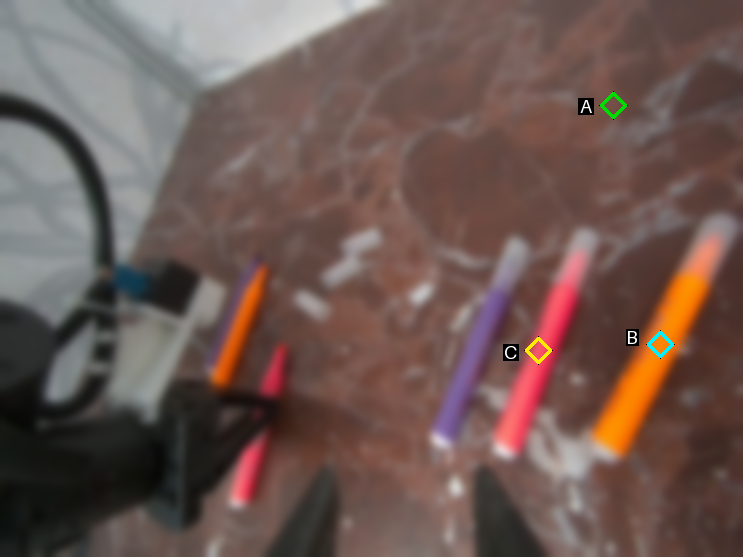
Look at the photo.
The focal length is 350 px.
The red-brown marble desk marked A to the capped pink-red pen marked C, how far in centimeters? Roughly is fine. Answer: 17
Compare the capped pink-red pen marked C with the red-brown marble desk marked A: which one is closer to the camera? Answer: capped pink-red pen
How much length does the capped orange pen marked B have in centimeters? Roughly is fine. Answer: 13
